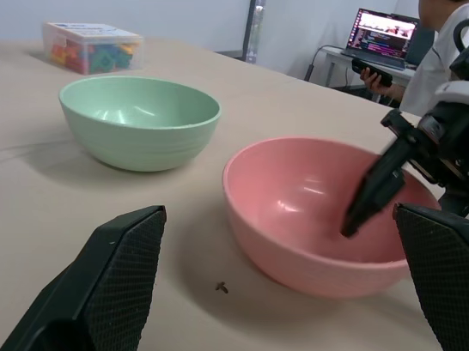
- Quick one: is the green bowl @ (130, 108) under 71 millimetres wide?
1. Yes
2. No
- 2.
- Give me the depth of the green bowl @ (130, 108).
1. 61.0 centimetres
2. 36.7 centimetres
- 2.
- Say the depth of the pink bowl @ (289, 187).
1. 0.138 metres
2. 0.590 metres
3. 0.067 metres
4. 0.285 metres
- 4.
